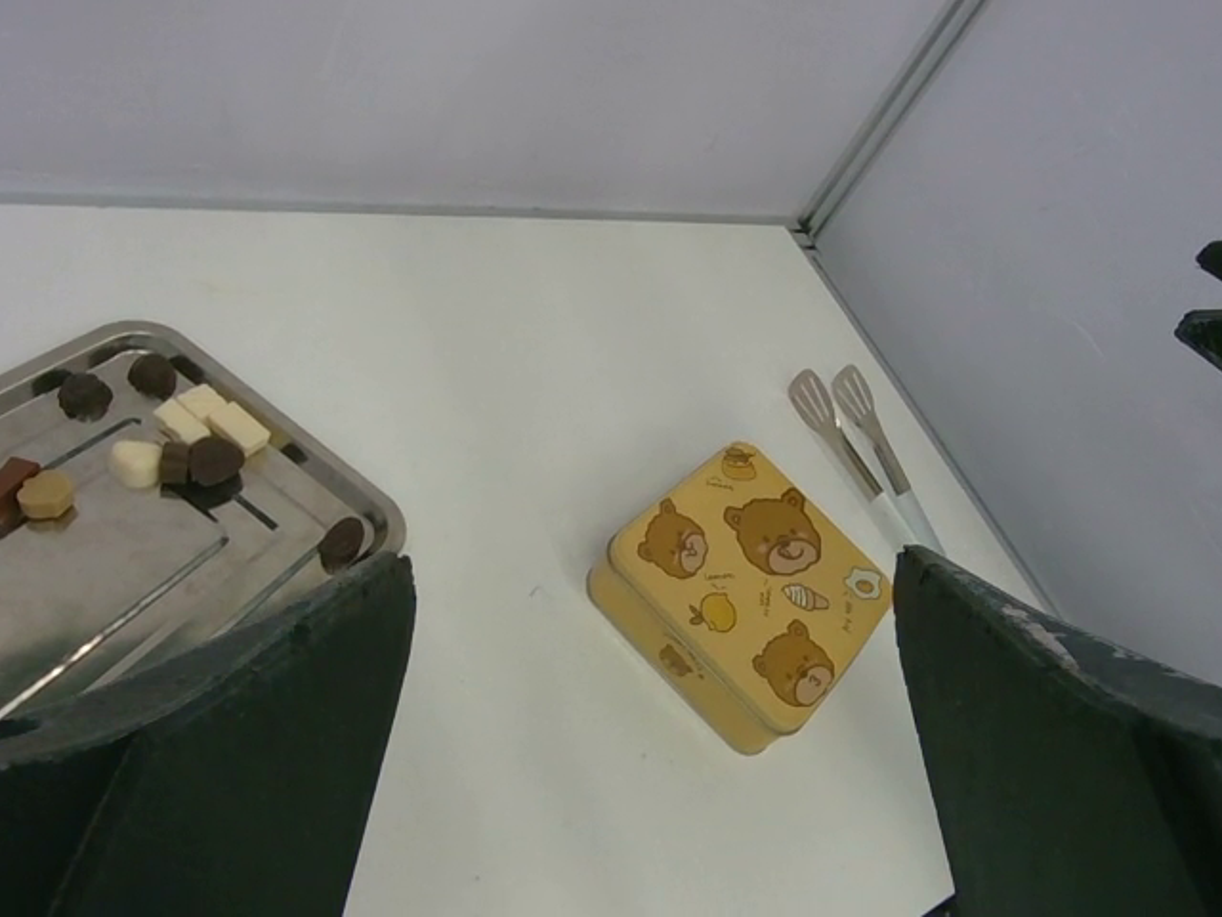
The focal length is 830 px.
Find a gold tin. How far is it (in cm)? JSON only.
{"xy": [736, 587], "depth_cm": 59.9}
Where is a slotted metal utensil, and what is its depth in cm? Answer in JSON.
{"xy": [854, 396], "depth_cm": 88.1}
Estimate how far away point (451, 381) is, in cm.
67.3
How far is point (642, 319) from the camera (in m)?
0.814
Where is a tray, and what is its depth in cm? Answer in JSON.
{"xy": [79, 600], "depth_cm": 46.8}
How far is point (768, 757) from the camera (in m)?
0.595
